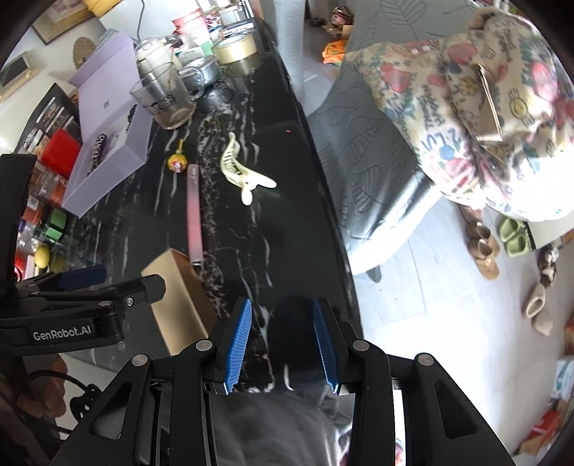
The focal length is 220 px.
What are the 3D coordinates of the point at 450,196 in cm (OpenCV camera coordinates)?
(20.7, -5.9, 21.0)

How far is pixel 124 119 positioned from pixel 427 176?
0.637 meters

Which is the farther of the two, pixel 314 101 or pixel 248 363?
pixel 314 101

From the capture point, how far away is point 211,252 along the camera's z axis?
0.223 m

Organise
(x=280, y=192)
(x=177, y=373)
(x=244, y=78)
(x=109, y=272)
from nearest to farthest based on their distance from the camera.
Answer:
(x=177, y=373) < (x=280, y=192) < (x=109, y=272) < (x=244, y=78)

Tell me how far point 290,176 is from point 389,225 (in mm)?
204

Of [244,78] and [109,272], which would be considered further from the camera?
[244,78]

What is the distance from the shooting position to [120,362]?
0.204 m

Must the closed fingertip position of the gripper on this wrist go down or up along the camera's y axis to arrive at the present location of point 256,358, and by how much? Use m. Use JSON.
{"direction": "down", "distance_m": 0.066}

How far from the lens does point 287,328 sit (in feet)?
0.602

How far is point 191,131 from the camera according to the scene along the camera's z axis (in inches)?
12.08

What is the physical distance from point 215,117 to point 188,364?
356 mm

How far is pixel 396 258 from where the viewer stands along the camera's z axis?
34.71 inches

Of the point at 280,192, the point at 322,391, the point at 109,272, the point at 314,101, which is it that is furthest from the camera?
the point at 314,101

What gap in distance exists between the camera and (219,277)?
8.35 inches

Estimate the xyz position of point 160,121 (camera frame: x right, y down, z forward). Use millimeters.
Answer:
(-215, -217, 301)

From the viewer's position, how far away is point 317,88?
1347mm

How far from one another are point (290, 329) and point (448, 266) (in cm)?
98.4

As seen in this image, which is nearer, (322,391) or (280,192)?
(322,391)

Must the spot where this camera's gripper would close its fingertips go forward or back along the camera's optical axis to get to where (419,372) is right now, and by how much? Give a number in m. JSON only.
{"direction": "back", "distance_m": 0.072}

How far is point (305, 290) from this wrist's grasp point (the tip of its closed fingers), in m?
0.065

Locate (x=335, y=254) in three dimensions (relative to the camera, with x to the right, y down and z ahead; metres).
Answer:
(0.049, 0.009, 0.198)

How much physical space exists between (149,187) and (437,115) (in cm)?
38.1

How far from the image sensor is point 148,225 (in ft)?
0.849

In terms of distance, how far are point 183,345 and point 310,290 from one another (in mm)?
120

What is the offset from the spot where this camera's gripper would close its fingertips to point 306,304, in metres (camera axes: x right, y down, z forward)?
(0.020, 0.016, 0.058)

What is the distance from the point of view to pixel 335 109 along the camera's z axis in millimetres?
437
